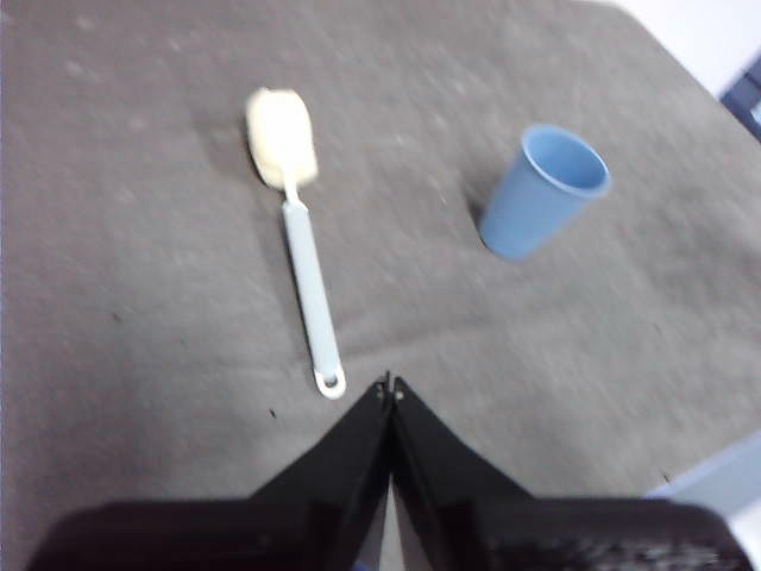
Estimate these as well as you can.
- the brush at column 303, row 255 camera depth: 0.415 metres.
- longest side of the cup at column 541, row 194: 0.124 metres.
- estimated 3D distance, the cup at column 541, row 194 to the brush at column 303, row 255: 0.196 metres.
